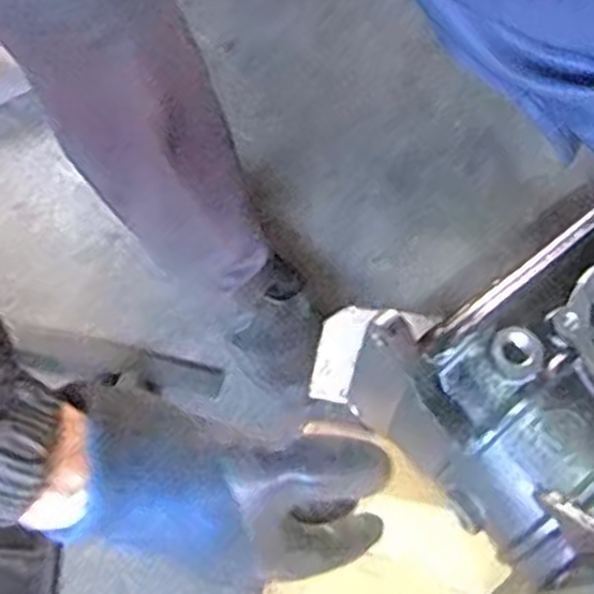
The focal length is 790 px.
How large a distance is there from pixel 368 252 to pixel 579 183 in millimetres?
254

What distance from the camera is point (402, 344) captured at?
18.03 inches

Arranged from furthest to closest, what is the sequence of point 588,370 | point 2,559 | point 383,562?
point 2,559 → point 383,562 → point 588,370

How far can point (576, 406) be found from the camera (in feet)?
1.492

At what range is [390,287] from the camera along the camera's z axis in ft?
2.808

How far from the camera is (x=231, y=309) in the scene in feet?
2.628

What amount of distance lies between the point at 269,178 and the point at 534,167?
0.308 meters

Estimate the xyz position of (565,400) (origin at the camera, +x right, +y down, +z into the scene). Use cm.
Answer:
(15.9, 6.1, 45.8)

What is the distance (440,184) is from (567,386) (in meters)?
0.482

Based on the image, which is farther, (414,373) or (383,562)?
(383,562)

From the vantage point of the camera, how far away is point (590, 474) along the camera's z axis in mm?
445

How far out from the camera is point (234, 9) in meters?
1.036

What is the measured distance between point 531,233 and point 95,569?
0.557 m

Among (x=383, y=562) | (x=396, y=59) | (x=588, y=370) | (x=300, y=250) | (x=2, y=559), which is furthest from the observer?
(x=396, y=59)

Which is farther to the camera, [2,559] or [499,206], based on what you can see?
[499,206]

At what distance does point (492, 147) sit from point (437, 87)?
104 mm

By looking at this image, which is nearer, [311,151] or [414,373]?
[414,373]

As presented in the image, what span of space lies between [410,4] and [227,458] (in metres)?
0.796

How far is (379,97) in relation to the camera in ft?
3.116

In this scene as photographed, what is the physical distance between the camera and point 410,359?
0.460 meters

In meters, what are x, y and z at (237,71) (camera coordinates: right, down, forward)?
(-0.074, -0.285, 0.992)

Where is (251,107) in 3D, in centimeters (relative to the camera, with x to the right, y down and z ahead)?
(-5.5, -23.2, 96.5)

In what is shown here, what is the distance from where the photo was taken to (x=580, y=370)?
457 mm
